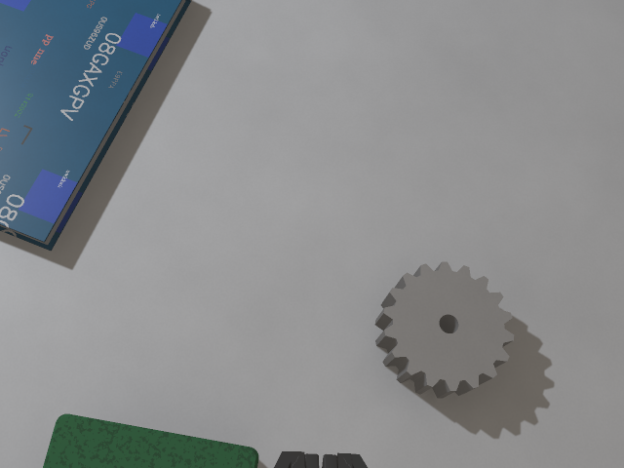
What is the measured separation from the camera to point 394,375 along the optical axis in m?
0.259

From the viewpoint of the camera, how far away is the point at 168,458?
0.214 m

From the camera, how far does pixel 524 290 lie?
0.277 metres

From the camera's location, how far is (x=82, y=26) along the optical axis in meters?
0.290

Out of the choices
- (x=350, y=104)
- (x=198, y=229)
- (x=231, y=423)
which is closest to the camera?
(x=231, y=423)

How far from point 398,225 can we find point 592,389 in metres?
0.096

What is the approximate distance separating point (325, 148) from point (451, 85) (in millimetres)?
67

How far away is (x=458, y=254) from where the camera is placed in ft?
0.917

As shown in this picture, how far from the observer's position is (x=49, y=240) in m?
0.263

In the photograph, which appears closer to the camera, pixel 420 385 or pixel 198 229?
pixel 420 385

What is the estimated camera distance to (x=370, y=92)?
304mm

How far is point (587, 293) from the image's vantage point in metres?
0.279

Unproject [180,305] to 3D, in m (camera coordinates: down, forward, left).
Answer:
(0.027, 0.260, 0.050)

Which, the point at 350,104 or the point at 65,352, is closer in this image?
the point at 65,352

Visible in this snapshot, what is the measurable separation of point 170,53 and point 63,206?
88 mm

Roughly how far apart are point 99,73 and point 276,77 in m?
0.075

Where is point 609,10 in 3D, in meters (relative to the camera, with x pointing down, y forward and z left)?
(-0.107, 0.334, -0.142)

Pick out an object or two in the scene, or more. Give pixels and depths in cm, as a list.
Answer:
- book (7, 100): 27.4 cm
- gear (456, 317): 25.1 cm
